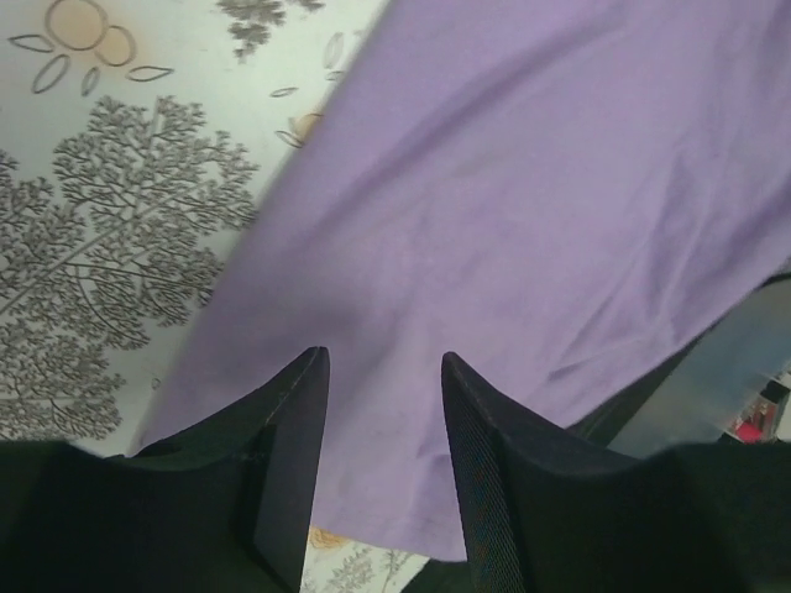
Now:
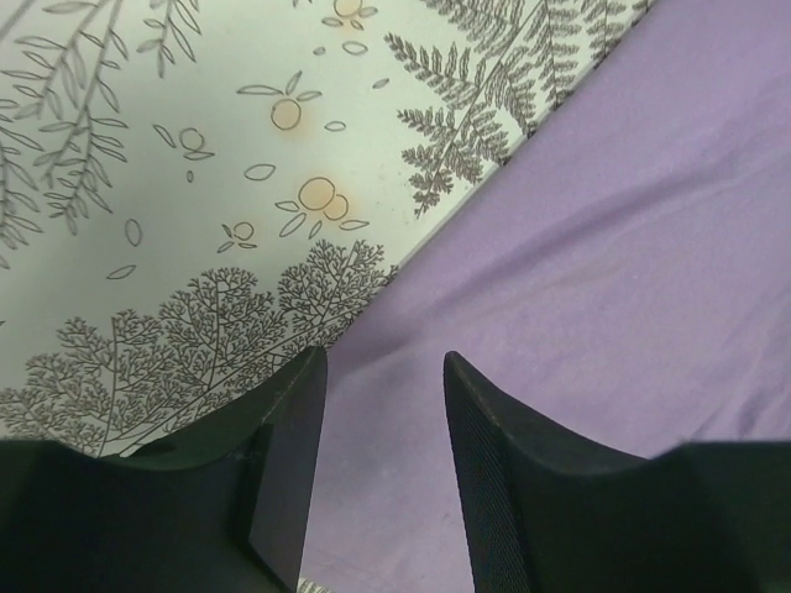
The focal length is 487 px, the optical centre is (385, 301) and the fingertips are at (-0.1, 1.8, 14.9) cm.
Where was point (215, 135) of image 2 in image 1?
out of view
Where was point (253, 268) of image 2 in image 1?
[5, 144]
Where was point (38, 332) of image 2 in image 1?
out of view
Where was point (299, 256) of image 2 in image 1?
[75, 122]
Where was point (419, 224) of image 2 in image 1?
[248, 71]
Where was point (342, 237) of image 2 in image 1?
[137, 93]
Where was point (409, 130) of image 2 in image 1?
out of view
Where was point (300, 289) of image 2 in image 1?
[91, 171]
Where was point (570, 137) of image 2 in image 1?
out of view
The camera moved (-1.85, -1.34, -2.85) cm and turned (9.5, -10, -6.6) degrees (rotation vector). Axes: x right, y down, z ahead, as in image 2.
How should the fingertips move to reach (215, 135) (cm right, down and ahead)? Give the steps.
Same point in image 1: out of view, so can't triangulate
Estimated depth ≈ 13.0 cm
Right of the camera = (x - centre x) · depth / focal length = (215 - 385) · 13.0 / 487 = -4.5 cm
Down from the camera = (y - centre y) · depth / focal length = (135 - 301) · 13.0 / 487 = -4.4 cm
Offset = (right, down, depth) - fingertips = (-4.5, -4.4, 13.0) - (-0.1, 1.8, 14.9) = (-4.4, -6.2, -1.9) cm
Would the fingertips close on that exact spot? no
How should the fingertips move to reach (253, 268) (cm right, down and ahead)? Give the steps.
Same point in image 1: (5, 144)
Lens distortion: small
With the camera's turn undone = (5, 144) rotated by (-9.5, 10, 6.6) degrees = (151, 209)
Shift in x = 151 - 253 = -102 px
Pixels from centre = 151 - 385 = -234 px
Depth = (focal length · move right - pixels from centre · move ahead) / shift = (487 · (-1.85) - (-234) · (-2.85)) / (-102) = (-900.95 - 666.9) / (-102) = -1567.85 / (-102) = 15.4 cm
Right of the camera = (x - centre x) · depth / focal length = (253 - 385) · 15.4 / 487 = -4.2 cm
Down from the camera = (y - centre y) · depth / focal length = (268 - 301) · 15.4 / 487 = -1.0 cm
Offset = (right, down, depth) - fingertips = (-4.2, -1.0, 15.4) - (-0.1, 1.8, 14.9) = (-4.1, -2.8, 0.5) cm
Would the fingertips close on that exact spot? no
